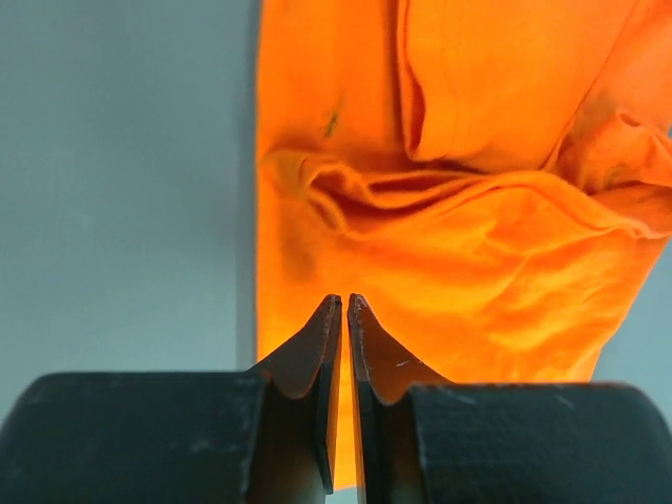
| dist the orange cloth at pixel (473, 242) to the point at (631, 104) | 0.095 m. |
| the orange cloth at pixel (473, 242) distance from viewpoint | 0.184 m. |
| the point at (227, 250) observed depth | 0.160 m. |
